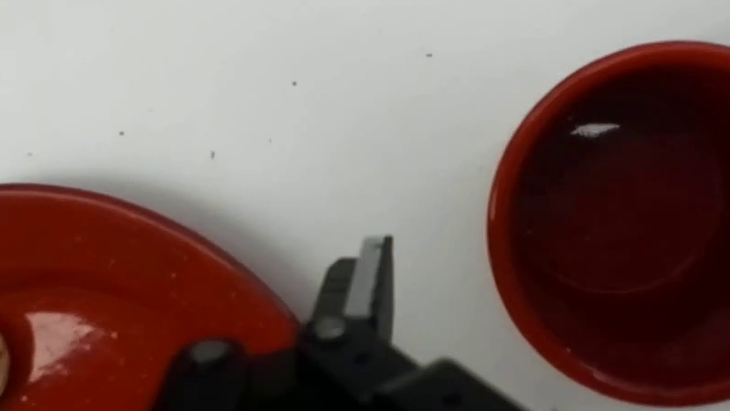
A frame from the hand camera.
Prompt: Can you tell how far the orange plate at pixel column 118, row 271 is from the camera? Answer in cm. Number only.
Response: 26.3

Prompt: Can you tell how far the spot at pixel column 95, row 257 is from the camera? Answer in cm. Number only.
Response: 26.3

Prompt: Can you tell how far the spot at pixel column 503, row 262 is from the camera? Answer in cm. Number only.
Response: 17.6

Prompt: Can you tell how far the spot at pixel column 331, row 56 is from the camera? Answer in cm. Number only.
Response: 25.5

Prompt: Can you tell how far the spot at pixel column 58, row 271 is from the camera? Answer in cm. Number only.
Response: 27.3

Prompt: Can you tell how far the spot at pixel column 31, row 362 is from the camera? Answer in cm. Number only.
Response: 29.1

